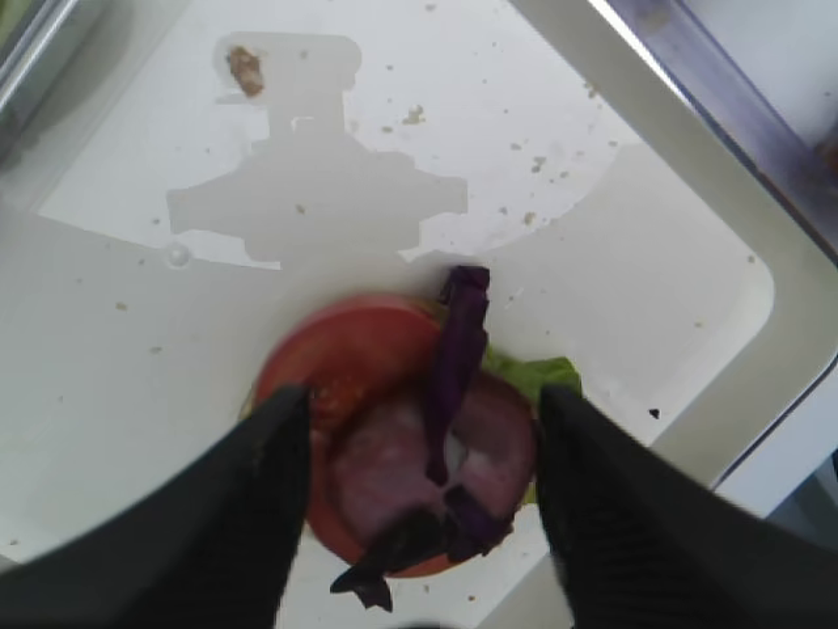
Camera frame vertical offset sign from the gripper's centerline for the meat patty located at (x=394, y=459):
down
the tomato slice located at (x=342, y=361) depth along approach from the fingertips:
2 inches
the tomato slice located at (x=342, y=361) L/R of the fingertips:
left
